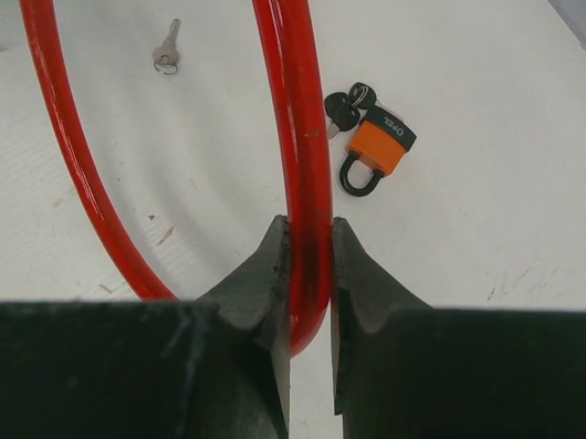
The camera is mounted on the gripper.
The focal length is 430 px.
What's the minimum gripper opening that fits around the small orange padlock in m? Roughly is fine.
Maybe 0.04 m.
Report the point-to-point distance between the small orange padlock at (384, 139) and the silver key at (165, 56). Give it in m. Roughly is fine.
approx 0.18 m
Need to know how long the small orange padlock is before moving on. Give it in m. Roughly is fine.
Around 0.07 m long.
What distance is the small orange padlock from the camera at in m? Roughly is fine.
0.34 m or so.
